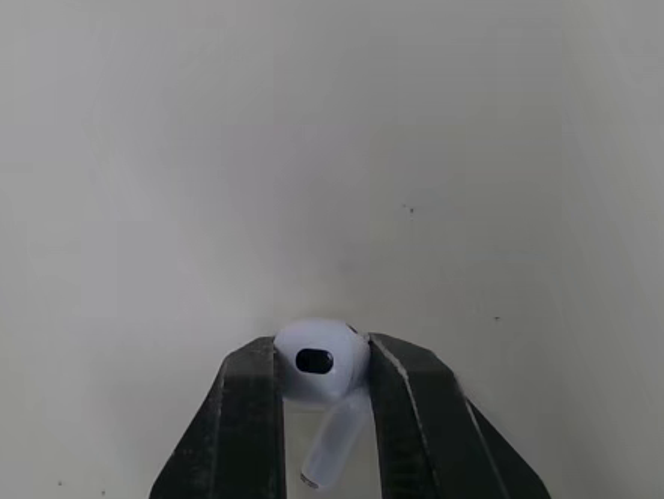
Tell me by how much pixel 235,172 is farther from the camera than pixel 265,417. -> 4.0 cm
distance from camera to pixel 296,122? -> 10.9 cm
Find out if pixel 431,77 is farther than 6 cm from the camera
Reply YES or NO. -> YES
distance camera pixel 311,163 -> 10.9 cm
